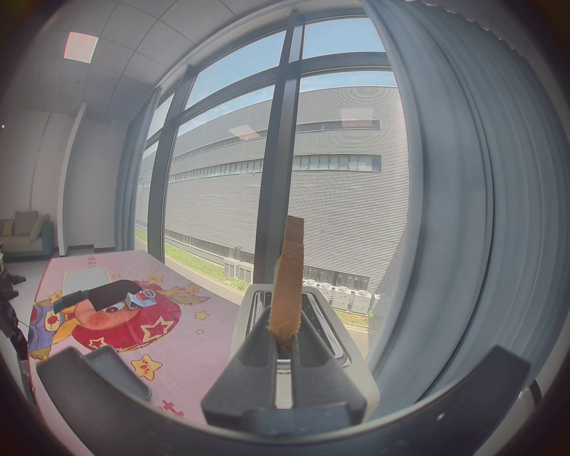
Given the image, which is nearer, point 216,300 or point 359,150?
point 216,300

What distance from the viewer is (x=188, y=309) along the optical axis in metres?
0.360

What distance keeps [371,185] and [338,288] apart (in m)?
0.459

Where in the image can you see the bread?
(287, 282)

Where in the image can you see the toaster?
(323, 332)

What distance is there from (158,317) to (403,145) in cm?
99.3

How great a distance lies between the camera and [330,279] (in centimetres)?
64.7

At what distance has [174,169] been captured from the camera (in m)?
1.283

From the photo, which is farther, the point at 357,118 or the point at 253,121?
the point at 253,121

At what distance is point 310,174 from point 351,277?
489mm

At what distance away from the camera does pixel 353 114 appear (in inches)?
22.79

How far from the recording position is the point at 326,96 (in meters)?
0.628

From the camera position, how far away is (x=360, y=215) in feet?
1.919

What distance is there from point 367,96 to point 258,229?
0.835 meters

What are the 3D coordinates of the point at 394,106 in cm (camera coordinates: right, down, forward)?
(49.3, -54.6, 48.2)

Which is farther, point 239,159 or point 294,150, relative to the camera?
point 239,159

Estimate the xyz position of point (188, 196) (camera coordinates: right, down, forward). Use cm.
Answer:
(-79.1, -25.5, 113.2)

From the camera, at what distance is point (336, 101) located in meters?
0.609

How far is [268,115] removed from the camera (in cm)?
78.1
